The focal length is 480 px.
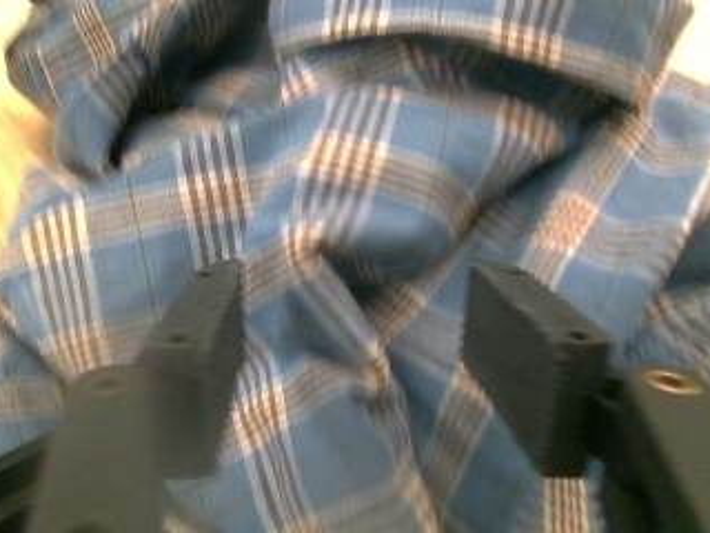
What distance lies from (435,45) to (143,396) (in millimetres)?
118

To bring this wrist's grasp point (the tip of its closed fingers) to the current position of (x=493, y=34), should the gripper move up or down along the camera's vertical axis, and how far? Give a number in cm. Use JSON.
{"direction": "up", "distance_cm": 6.5}

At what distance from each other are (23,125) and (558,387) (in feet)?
0.993

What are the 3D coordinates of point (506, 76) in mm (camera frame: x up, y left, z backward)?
(53, -42, -138)

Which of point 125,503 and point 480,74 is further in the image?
point 480,74

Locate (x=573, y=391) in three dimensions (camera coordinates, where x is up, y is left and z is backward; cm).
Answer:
(-1.8, -3.1, -7.1)

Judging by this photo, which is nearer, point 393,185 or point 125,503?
point 125,503

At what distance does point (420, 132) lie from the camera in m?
0.135

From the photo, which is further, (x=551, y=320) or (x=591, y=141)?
(x=591, y=141)

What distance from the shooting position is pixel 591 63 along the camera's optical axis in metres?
0.129

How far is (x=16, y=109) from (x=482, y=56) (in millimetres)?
273

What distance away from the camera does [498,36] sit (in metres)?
0.125

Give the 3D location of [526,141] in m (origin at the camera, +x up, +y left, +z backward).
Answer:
(0.035, -0.048, -0.141)

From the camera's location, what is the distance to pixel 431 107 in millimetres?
136

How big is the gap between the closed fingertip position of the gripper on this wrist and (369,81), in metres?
0.066

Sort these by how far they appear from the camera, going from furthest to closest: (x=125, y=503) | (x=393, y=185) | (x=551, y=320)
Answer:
(x=393, y=185), (x=551, y=320), (x=125, y=503)

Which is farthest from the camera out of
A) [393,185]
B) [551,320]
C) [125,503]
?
[393,185]

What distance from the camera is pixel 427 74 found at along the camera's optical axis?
0.138 metres

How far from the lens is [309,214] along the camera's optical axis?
13.3 centimetres

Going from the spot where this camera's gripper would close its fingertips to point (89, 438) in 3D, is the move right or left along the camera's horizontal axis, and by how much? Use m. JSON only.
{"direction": "left", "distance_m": 0.029}

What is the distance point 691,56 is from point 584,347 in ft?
0.811

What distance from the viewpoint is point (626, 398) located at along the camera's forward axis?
66mm

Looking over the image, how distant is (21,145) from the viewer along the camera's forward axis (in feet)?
0.810

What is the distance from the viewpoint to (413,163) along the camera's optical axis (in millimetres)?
134

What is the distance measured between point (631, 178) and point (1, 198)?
268 mm

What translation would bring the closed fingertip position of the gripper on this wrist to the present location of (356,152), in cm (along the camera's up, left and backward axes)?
(3.8, -0.1, -2.2)

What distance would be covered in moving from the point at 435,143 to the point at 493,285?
0.059 meters
